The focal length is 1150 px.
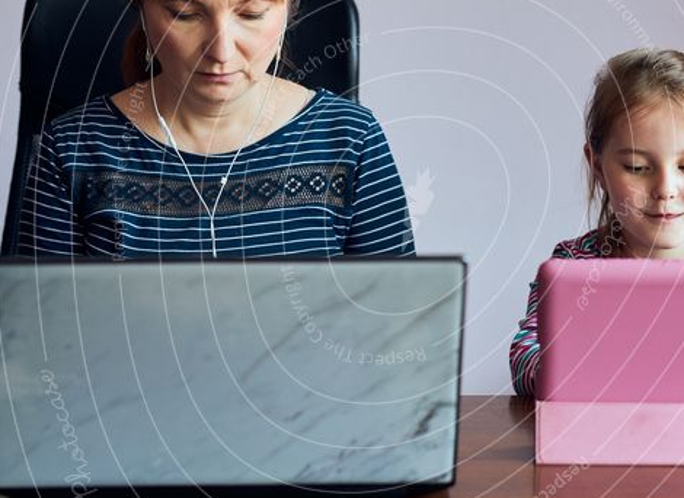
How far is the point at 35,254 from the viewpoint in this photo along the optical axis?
131 centimetres

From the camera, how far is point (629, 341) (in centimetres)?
80

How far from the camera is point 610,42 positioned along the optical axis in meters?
2.36

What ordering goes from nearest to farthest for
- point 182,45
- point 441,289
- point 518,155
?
point 441,289 < point 182,45 < point 518,155

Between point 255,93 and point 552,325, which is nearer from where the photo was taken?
point 552,325

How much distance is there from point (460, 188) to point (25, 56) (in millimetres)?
1186

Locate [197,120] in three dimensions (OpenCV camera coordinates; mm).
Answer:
(-171, -153, 1378)

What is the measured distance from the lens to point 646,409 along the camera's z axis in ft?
2.72

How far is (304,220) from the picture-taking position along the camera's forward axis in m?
1.39

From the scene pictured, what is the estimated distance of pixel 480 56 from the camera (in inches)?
93.9

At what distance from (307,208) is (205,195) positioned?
0.41 feet

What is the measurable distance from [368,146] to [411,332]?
0.76m

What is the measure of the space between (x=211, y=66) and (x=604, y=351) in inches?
24.9

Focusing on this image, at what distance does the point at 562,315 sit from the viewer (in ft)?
2.63

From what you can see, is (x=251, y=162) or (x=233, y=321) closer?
(x=233, y=321)

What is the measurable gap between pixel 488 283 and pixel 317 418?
1.86m

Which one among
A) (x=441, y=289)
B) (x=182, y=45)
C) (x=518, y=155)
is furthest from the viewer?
(x=518, y=155)

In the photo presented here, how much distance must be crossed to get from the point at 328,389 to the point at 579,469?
22 cm

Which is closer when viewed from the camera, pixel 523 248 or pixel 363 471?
pixel 363 471

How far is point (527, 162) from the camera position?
8.01ft

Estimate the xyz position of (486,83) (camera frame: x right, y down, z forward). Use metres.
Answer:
(0.30, -0.35, 2.40)

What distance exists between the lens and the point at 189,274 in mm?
701

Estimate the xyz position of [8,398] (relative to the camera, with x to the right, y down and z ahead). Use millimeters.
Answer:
(-206, 92, 726)
